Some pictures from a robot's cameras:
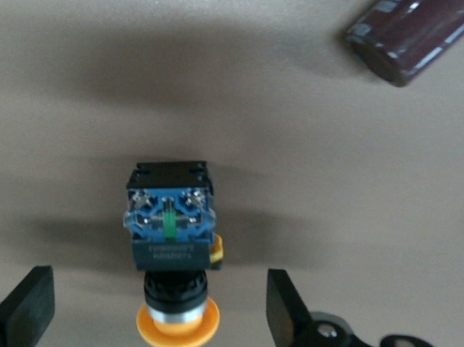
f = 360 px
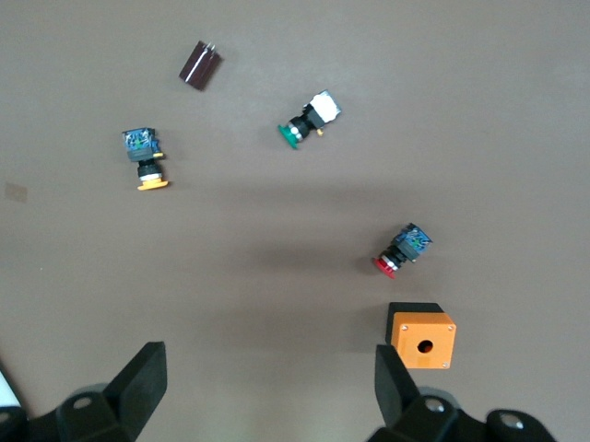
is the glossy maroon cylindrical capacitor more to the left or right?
left
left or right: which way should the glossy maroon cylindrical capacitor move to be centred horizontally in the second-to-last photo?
left
